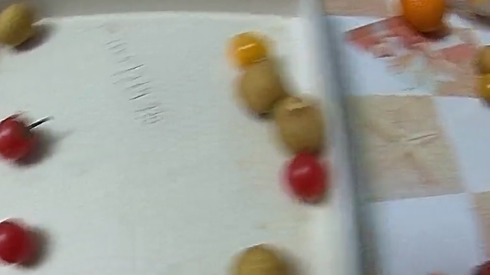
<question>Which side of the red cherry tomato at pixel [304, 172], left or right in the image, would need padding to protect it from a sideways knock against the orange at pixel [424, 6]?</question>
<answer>right</answer>
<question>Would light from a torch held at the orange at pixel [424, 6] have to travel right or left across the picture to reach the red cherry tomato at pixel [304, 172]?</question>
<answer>left</answer>
